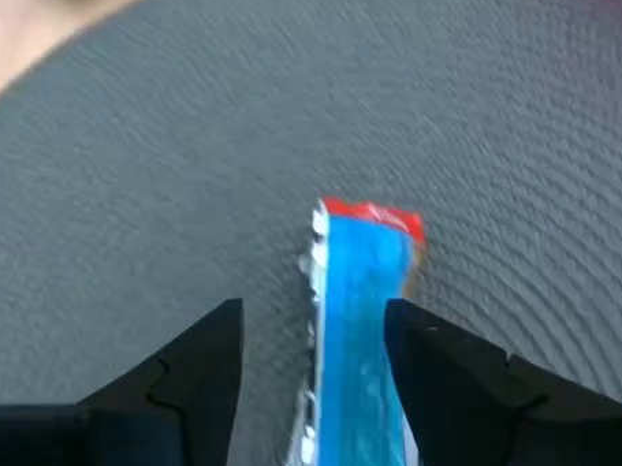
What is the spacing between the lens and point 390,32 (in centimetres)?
16.7

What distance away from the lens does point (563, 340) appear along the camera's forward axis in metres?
0.13

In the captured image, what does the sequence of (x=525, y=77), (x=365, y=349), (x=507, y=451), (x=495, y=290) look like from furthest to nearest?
(x=525, y=77) → (x=495, y=290) → (x=365, y=349) → (x=507, y=451)

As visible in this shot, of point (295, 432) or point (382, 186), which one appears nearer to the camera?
point (295, 432)

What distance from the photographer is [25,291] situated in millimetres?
142

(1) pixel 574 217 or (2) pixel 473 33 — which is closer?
(1) pixel 574 217

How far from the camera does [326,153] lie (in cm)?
15.4

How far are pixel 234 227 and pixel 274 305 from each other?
2.9cm

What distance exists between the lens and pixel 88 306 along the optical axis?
0.458ft

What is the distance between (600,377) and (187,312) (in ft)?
0.40

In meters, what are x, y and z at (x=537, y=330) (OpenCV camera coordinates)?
(0.066, 0.028, 0.134)

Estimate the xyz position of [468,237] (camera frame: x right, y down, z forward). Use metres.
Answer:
(0.049, 0.001, 0.143)

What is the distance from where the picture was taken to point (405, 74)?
0.16m

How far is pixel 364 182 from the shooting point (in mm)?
150

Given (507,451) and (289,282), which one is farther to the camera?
(289,282)

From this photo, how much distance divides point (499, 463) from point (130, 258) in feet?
0.40

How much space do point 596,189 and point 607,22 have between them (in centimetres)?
6.5

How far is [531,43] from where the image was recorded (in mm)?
164

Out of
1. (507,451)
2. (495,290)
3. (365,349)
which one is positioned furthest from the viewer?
(495,290)

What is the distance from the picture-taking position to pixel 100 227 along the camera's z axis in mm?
148

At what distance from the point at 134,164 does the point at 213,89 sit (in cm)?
4.1

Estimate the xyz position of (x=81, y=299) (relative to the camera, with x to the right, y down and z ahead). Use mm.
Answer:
(-77, 22, 141)

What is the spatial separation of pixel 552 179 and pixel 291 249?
8.6 centimetres
